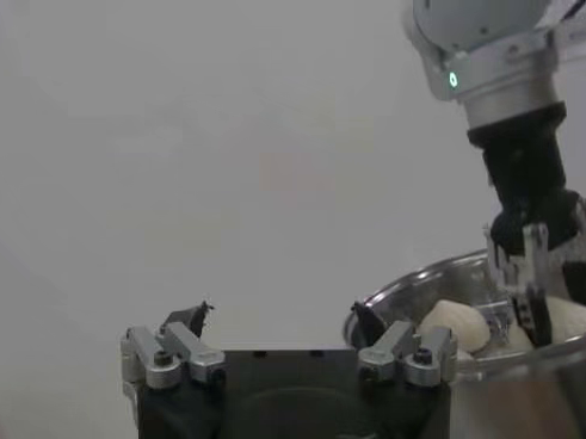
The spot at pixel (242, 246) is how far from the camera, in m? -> About 0.673 m
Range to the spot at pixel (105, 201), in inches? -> About 24.9 in
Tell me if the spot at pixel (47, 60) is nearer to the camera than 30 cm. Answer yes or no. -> No
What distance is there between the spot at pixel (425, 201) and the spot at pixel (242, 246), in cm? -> About 33.7 cm
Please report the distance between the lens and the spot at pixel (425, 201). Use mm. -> About 725 mm
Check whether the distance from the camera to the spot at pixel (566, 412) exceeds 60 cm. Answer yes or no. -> No
